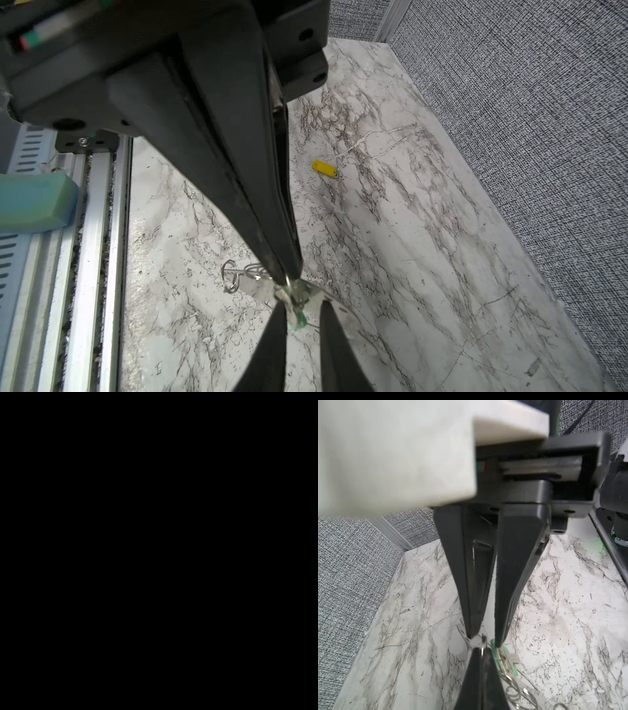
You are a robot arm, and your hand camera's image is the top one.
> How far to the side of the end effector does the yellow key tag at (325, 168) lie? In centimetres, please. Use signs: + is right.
4.4
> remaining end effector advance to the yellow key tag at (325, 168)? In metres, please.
0.330
